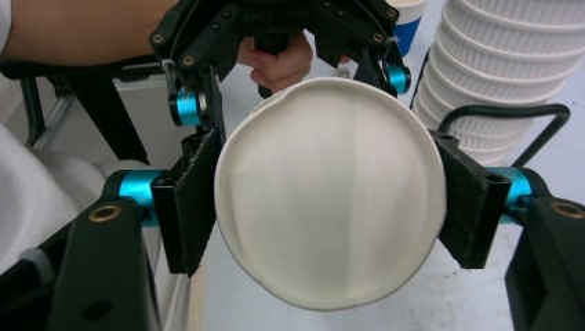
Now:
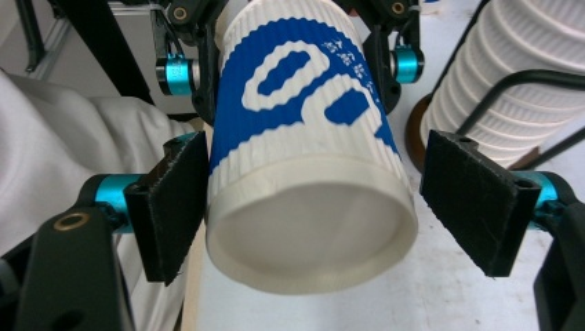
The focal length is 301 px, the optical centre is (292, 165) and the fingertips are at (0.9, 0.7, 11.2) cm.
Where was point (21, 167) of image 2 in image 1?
[33, 224]
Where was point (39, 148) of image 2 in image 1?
[51, 205]
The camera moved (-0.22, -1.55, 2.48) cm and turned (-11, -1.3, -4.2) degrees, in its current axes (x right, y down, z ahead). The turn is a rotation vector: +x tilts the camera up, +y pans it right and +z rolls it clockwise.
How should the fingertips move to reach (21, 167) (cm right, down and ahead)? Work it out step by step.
Match in image 1: (33, 224)
Lens distortion: small
Corrected for the turn = (33, 224) rotated by (11, 1.3, 4.2) degrees = (46, 147)
Shift in x = 46 − 21 = 25 px
Pixels from centre = 46 − 292 = -246 px
Depth = (focal length × move right − pixels from centre × move ahead) / shift = (301 × (-0.22) − (-246) × 2.48) / 25 = (-66.22 − (-610.08)) / 25 = 543.86 / 25 = 21.8 cm
Right of the camera ≈ -19.8 cm
Down from the camera ≈ 0.2 cm
From the fingertips = (right, down, depth) − fingertips = (-19.8, 0.2, 21.8) − (0.9, 0.7, 11.2) = (-20.7, -0.5, 10.6) cm
Between the fingers? no
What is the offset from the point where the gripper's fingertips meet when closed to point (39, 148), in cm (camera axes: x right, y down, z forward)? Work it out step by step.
Match in image 1: (51, 205)
Lens distortion: small
Corrected for the turn = (51, 205) rotated by (11, 1.3, 4.2) degrees = (62, 130)
Shift in x = 62 − 39 = 23 px
Pixels from centre = 62 − 292 = -230 px
Depth = (focal length × move right − pixels from centre × move ahead) / shift = (301 × (-0.22) − (-230) × 2.48) / 23 = (-66.22 − (-570.4)) / 23 = 504.18 / 23 = 21.9 cm
Right of the camera ≈ -18.6 cm
Down from the camera ≈ -1.2 cm
From the fingertips = (right, down, depth) − fingertips = (-18.6, -1.2, 21.9) − (0.9, 0.7, 11.2) = (-19.5, -1.9, 10.7) cm
Between the fingers? no
